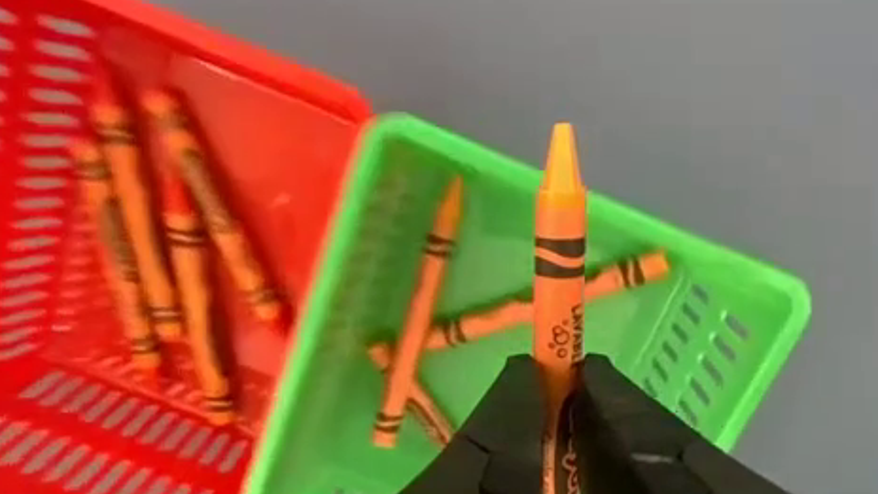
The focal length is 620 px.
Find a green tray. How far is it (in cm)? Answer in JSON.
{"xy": [695, 332], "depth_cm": 18.5}
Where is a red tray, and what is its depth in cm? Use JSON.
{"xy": [74, 447], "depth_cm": 20.0}
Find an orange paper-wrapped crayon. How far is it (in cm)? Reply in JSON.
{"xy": [112, 120], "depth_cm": 19.1}
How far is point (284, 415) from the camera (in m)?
0.158
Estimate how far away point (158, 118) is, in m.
0.188
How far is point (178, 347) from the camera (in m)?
0.217
